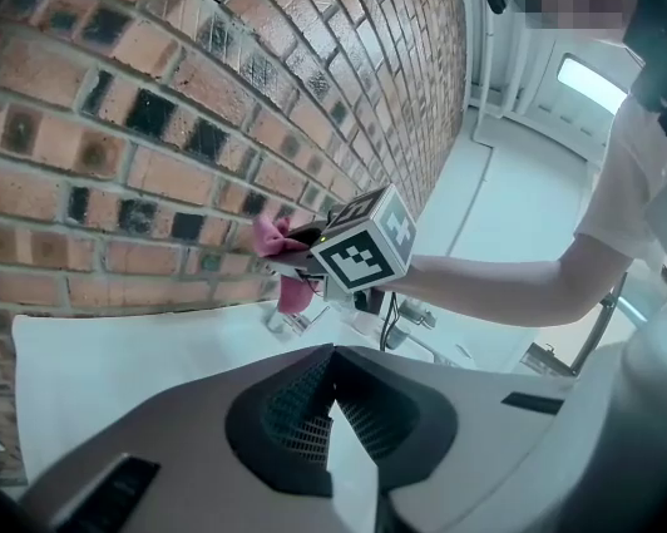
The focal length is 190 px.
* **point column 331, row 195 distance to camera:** 458 mm
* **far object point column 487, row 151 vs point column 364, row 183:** point column 487, row 151
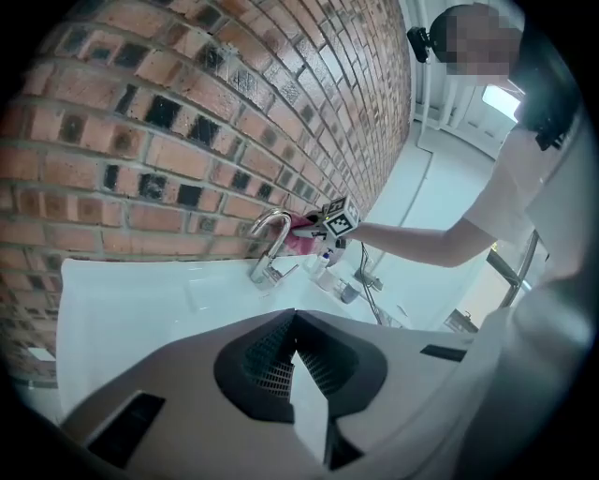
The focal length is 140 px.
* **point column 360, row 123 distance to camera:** 477 mm
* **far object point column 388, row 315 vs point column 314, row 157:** point column 388, row 315
